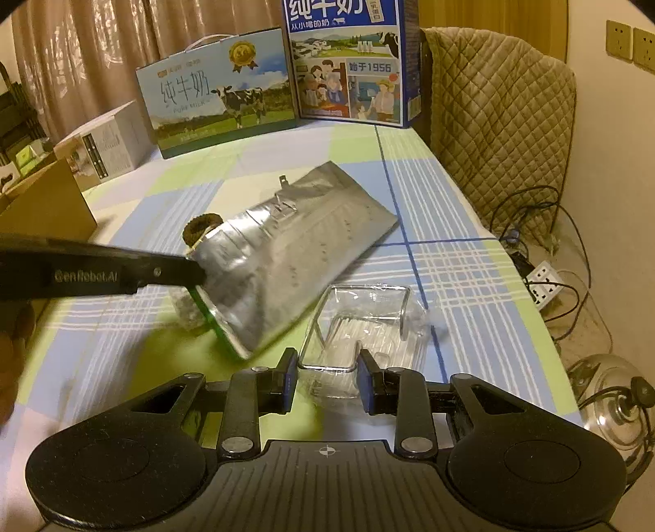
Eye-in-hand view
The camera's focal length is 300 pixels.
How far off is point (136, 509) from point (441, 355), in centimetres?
Approximately 18.8 centimetres.
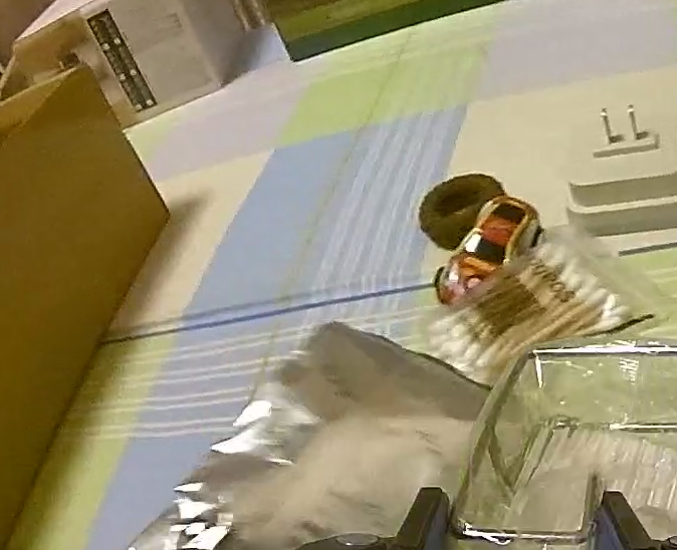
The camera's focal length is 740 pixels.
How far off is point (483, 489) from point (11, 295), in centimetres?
Approximately 32.4 centimetres.
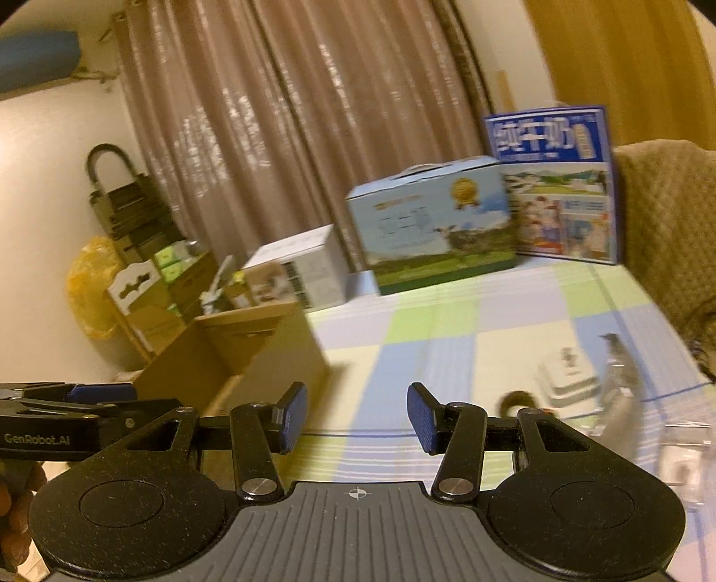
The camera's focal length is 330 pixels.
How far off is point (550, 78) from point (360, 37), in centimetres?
Approximately 107.3 centimetres.
